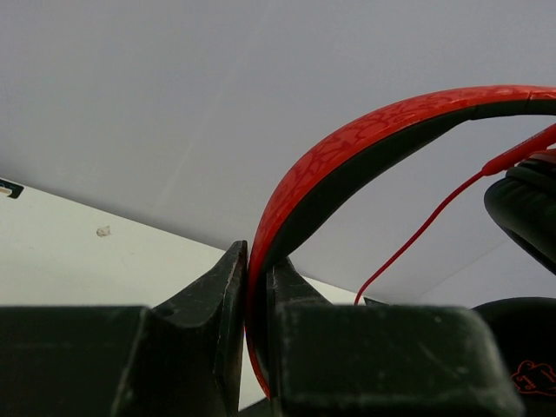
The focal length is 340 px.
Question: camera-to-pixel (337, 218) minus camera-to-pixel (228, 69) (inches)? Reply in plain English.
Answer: How much farther pixel (337, 218) is than pixel (228, 69) from the camera: 9.8 inches.

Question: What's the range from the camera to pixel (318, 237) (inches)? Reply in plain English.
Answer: By my estimate, pixel (318, 237) is 32.1 inches from the camera.

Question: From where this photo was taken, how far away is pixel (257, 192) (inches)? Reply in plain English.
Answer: Pixel (257, 192) lies at roughly 27.7 inches from the camera.

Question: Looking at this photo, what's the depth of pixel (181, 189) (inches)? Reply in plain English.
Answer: Pixel (181, 189) appears at a camera distance of 26.9 inches.

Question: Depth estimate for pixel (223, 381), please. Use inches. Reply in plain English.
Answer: The camera's distance to pixel (223, 381) comes out to 2.7 inches.

